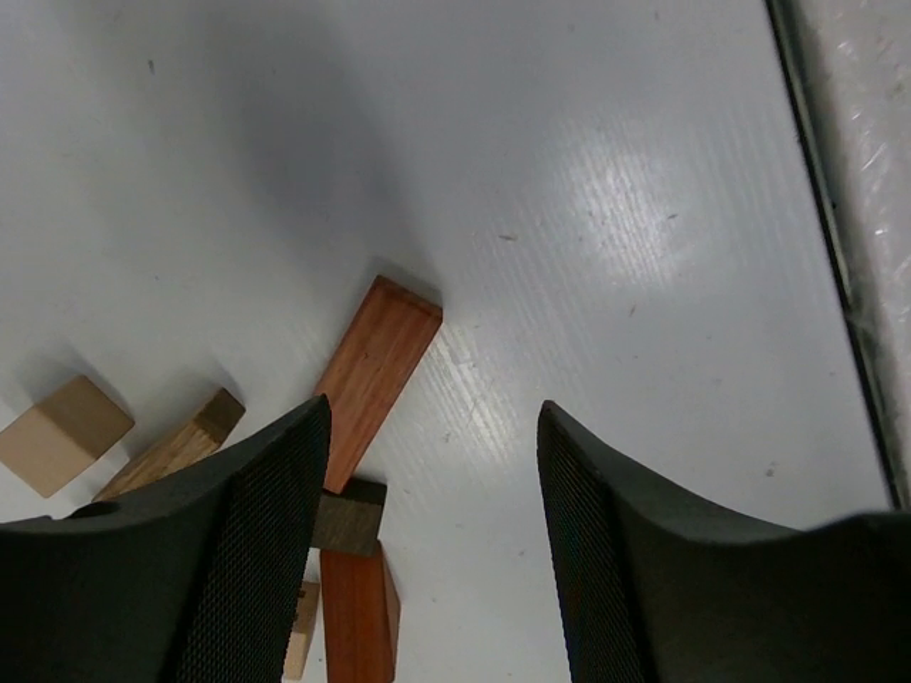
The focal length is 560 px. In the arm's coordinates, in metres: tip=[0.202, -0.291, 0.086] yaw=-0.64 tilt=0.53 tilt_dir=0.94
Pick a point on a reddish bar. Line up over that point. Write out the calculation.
Reddish bar: pixel (377, 363)
Going straight down, the gripper lands at: (440, 333)
Offset right in the picture ~ -0.024 m
Offset up in the picture ~ -0.012 m
Picture right, in the arm's axes = (cos(yaw), sin(yaw)) = (cos(-0.64), sin(-0.64)) = (0.802, -0.597)
Picture up, in the arm's axes = (-sin(yaw), cos(yaw)) = (0.597, 0.802)
Move = offset right * picture right + offset up * picture up = -0.024 * (0.802, -0.597) + (-0.012) * (0.597, 0.802) = (-0.026, 0.005) m
Goal = tip + move = (0.202, -0.291) + (-0.026, 0.005) = (0.176, -0.286) m
Length of the move = sqrt((-0.026)**2 + 0.005**2) = 0.026 m
Lined up to begin with (within 0.02 m)? 0.026 >= 0.02, so no
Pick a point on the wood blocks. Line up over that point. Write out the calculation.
Wood blocks: pixel (64, 434)
Going straight down, the gripper lands at: (440, 333)
Offset right in the picture ~ -0.139 m
Offset up in the picture ~ -0.035 m
Picture right, in the arm's axes = (cos(yaw), sin(yaw)) = (cos(-0.64), sin(-0.64)) = (0.802, -0.597)
Picture up, in the arm's axes = (-sin(yaw), cos(yaw)) = (0.597, 0.802)
Move = offset right * picture right + offset up * picture up = -0.139 * (0.802, -0.597) + (-0.035) * (0.597, 0.802) = (-0.132, 0.055) m
Goal = tip + move = (0.202, -0.291) + (-0.132, 0.055) = (0.070, -0.236) m
Length of the move = sqrt((-0.132)**2 + 0.055**2) = 0.143 m
Lined up to begin with (within 0.02 m)? 0.143 >= 0.02, so no
